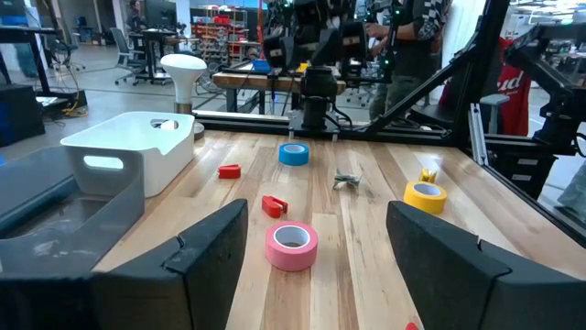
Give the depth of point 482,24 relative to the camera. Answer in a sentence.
It's about 0.628 m away.
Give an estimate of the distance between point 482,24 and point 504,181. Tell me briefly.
Somewhere around 0.341 m.
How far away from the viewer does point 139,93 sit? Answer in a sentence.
Its depth is about 4.601 m.
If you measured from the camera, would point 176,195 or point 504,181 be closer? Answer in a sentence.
Point 176,195 sits closer.
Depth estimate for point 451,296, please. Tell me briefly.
Approximately 0.072 m.
